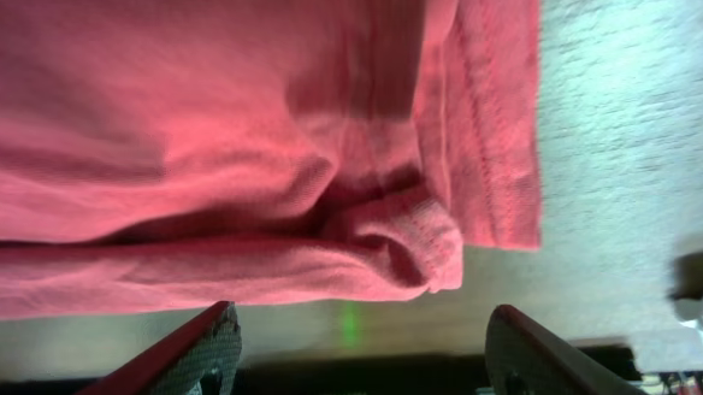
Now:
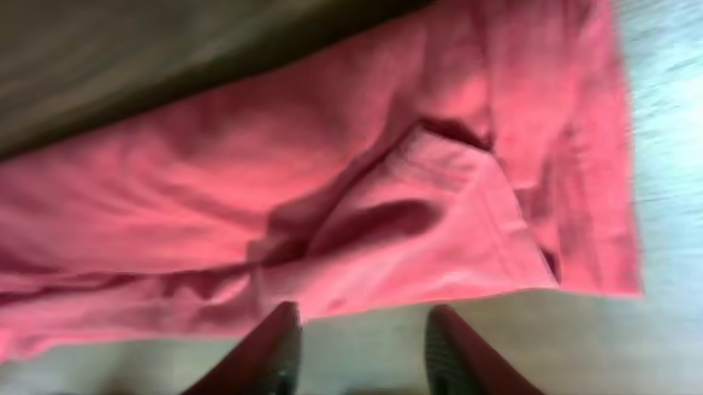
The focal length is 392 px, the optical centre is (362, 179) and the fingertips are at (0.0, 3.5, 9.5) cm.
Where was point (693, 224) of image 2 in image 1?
[604, 164]
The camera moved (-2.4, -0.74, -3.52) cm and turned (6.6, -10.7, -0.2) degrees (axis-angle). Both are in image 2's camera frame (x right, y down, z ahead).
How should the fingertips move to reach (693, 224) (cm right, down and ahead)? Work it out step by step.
Same point in image 1: (604, 164)
Lens distortion: small, but the shift is too small to rely on once the turn is undone
Estimated depth ≈ 14.4 cm
Right of the camera = (x − centre x) × depth ÷ focal length = (693 − 362) × 14.4 ÷ 392 = 12.2 cm
Down from the camera = (y − centre y) × depth ÷ focal length = (224 − 179) × 14.4 ÷ 392 = 1.7 cm
Offset = (right, down, depth) − fingertips = (12.2, 1.7, 14.4) − (0.0, 3.5, 9.5) = (12.2, -1.8, 4.9) cm
Between the fingers? no
